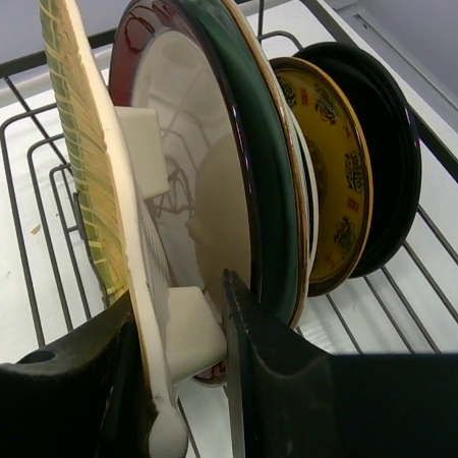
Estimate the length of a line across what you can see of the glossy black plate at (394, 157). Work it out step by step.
Physical size ≈ 12.5 cm
Opposite edges: (344, 44), (396, 251)
Size in the image = √((396 − 344)² + (251 − 44)²) = 213 px
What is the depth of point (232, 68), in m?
0.153
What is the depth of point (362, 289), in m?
0.301
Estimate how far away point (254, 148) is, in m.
0.146
